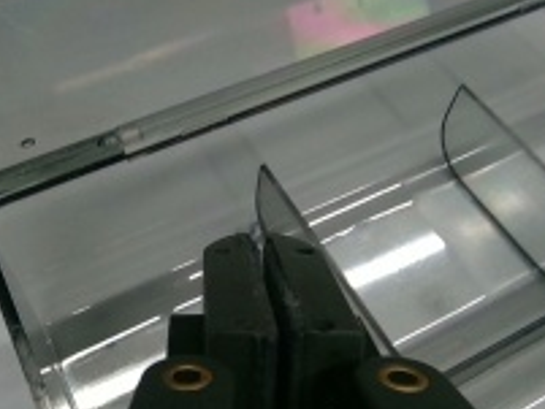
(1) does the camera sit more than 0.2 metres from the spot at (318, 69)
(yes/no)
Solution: No
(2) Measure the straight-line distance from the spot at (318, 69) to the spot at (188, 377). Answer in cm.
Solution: 8 centimetres
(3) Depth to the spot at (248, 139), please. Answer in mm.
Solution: 172 millimetres
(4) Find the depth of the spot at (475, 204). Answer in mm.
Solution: 170 millimetres
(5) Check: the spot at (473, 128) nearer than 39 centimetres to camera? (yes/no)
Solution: Yes
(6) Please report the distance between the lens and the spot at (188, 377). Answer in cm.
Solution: 7 centimetres
